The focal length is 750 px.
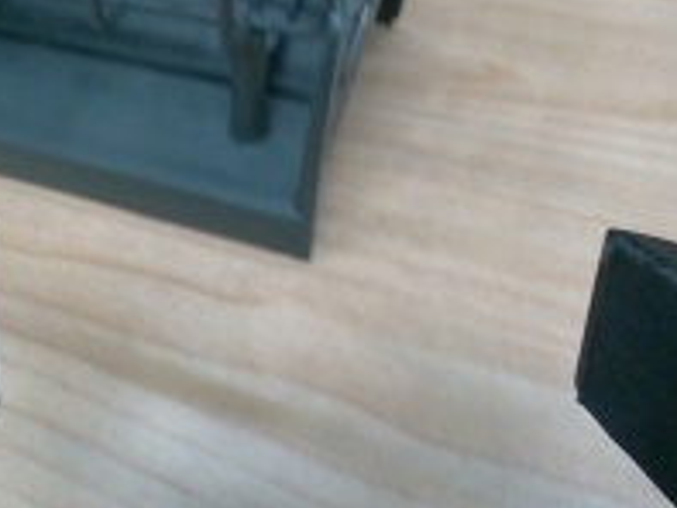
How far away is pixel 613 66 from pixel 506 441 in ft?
0.395

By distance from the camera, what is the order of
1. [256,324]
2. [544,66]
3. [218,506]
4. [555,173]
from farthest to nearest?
[544,66]
[555,173]
[256,324]
[218,506]

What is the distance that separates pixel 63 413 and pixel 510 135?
127 mm

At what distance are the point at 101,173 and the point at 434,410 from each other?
0.287 ft

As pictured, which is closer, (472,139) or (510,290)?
(510,290)

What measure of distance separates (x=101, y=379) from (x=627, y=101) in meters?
0.152

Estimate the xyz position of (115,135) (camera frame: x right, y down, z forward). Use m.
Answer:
(-0.051, -0.027, 0.164)

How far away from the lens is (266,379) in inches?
5.82

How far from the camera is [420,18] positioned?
226mm

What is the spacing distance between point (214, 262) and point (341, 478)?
5.4 cm

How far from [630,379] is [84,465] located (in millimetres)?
93

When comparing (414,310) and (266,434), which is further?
(414,310)

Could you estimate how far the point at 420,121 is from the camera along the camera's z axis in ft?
0.648

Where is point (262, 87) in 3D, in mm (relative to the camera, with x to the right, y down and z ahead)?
(-16, -35, 154)

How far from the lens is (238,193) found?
159 millimetres

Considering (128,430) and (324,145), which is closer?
(128,430)

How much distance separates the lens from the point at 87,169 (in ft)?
0.536

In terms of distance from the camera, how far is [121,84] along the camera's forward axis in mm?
168

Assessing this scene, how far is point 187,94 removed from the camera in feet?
0.549

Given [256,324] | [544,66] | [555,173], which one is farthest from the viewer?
[544,66]

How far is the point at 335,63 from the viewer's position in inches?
5.87

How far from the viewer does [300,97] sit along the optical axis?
6.57 inches

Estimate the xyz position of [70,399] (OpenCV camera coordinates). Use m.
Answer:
(-0.052, 0.029, 0.140)
